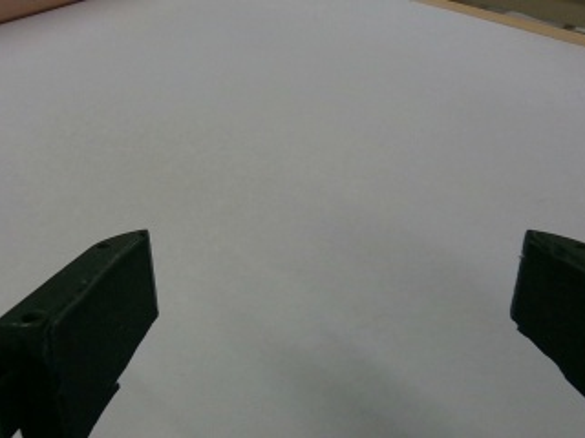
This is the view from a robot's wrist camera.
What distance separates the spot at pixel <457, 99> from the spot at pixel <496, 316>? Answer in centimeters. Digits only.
16.8
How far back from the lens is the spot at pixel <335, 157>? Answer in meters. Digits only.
0.220
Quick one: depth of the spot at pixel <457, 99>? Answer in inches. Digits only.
10.5
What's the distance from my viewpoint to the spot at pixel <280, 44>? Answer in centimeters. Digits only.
32.1
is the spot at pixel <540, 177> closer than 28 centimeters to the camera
yes
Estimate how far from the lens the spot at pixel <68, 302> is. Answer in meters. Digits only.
0.065
